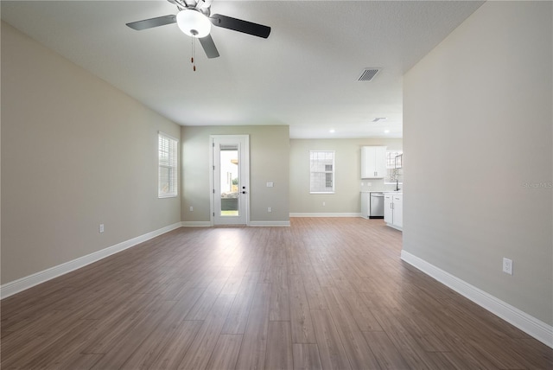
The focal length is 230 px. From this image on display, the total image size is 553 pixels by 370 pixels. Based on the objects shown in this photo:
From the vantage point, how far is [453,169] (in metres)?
2.39

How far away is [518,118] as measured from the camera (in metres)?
1.73

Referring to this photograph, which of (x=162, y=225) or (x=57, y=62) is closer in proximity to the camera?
(x=57, y=62)

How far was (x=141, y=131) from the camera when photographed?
4395mm

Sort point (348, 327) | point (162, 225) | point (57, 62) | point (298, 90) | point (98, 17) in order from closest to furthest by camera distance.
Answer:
1. point (348, 327)
2. point (98, 17)
3. point (57, 62)
4. point (298, 90)
5. point (162, 225)

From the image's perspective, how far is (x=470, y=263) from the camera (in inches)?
86.0

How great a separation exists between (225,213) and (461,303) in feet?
16.9

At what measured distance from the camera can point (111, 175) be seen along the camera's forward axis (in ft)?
11.8

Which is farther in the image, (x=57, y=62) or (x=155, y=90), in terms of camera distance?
(x=155, y=90)

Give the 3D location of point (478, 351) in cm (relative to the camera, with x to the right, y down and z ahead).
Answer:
(131, 108, 149)

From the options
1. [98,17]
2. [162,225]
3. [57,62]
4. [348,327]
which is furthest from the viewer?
[162,225]

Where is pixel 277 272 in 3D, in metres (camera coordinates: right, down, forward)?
(0.02, 1.09, 2.85)

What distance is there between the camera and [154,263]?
126 inches

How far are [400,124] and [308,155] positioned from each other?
3.01 meters

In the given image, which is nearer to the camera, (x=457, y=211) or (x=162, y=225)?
(x=457, y=211)

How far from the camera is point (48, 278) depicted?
102 inches

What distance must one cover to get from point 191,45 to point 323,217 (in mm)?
6570

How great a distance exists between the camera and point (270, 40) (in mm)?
2496

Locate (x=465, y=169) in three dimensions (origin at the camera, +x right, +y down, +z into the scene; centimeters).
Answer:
(184, -16, 224)

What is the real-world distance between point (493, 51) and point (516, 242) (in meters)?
1.57

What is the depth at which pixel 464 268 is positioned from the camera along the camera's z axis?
226 centimetres

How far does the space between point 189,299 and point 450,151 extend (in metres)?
3.04

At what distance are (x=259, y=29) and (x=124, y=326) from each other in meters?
2.56
